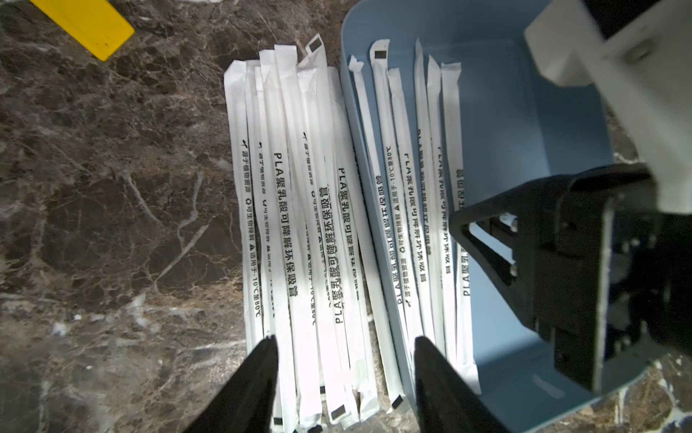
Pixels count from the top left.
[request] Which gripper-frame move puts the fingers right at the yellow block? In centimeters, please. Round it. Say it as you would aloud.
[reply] left fifteen centimetres, up twelve centimetres and forward twelve centimetres
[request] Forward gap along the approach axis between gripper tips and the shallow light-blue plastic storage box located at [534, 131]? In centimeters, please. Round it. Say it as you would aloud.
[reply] fifteen centimetres
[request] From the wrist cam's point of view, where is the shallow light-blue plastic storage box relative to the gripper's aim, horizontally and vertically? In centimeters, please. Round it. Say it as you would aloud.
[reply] right seventeen centimetres and up five centimetres
